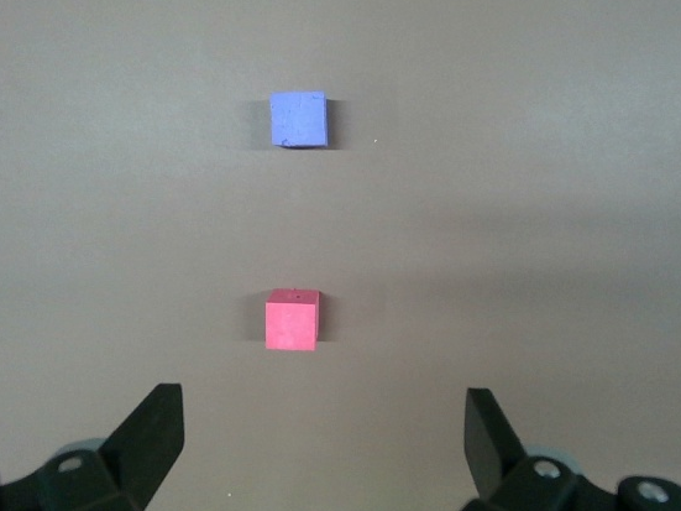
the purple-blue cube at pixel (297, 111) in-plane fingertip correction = 2 in left and 7 in up
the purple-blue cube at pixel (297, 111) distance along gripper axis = 15 in
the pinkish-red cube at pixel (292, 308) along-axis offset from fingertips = 16 in
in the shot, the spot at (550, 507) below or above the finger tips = below
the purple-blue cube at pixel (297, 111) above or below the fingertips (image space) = above
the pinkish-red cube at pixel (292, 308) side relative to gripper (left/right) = left
